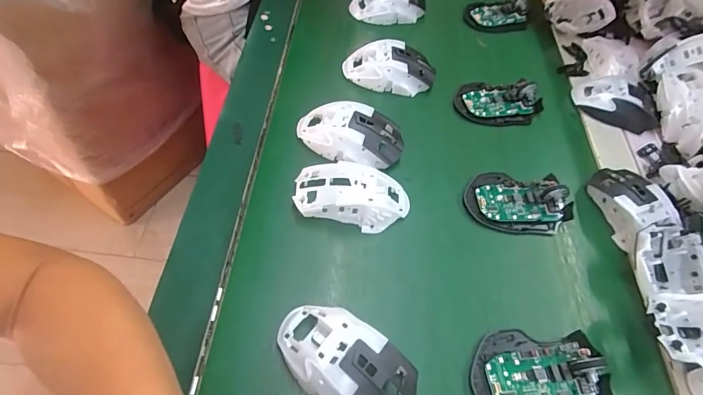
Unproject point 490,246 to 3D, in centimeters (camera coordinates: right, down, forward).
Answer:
(14.0, 4.9, 40.4)

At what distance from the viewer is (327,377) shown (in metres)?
0.289

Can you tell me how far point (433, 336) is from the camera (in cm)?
34.6

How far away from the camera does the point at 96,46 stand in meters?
0.702

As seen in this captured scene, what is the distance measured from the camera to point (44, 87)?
72.9 centimetres

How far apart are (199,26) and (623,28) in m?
0.743

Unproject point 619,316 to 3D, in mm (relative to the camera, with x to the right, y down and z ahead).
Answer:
(270, 120, 405)

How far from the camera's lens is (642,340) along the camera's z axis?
385mm

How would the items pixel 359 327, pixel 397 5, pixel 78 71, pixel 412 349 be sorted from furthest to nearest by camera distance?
pixel 78 71 > pixel 397 5 > pixel 412 349 > pixel 359 327

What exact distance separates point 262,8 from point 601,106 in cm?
47.9

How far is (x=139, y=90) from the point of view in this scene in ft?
2.971

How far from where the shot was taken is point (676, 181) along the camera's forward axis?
0.441m

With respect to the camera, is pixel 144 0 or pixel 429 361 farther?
pixel 144 0

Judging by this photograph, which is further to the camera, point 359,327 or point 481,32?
point 481,32

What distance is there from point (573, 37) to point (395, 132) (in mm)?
390

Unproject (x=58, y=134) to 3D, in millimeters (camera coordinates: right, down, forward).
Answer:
(-614, -131, 840)

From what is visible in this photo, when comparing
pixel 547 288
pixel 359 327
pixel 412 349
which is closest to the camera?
pixel 359 327

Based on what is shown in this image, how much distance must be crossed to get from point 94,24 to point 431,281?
2.239 feet

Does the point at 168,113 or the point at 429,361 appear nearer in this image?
the point at 429,361

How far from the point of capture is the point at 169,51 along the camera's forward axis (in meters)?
0.896

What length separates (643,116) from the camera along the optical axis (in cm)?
52.1

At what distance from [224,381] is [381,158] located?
25.5 centimetres

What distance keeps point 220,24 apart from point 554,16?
0.571 m
